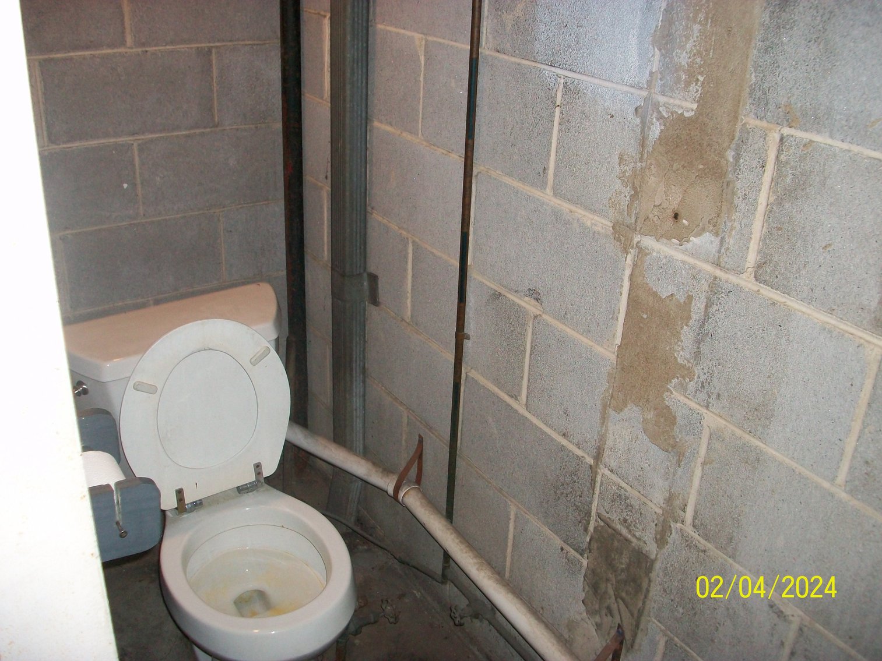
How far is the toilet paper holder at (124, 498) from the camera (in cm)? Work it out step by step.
Endpoints: (101, 408), (129, 556)
Actual span ≈ 17.7 cm
Apparent span = sqrt((129 - 101)^2 + (556 - 408)^2) = 151 px
Focal length ≈ 870 px
Depth = focal length * actual span / apparent span = 870 * 17.7 / 151 = 102.0 cm
